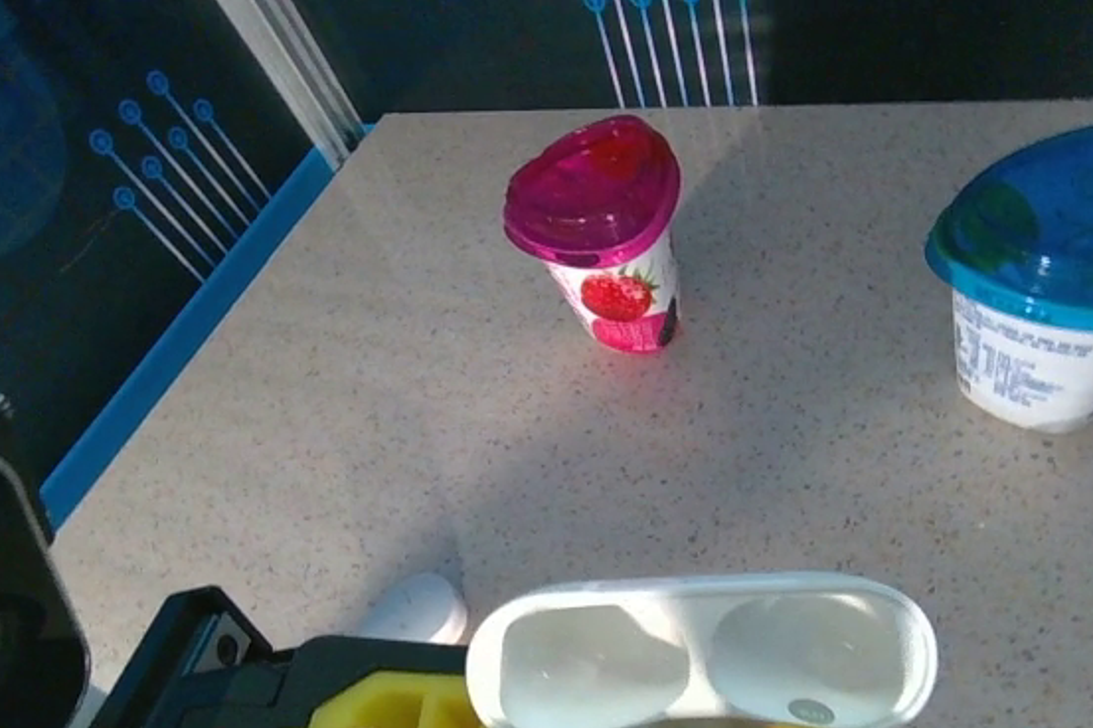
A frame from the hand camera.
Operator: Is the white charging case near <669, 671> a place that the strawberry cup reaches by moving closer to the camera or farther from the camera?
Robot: closer
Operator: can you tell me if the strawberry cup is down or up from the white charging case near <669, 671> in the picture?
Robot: up
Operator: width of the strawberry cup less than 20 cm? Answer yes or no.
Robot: yes
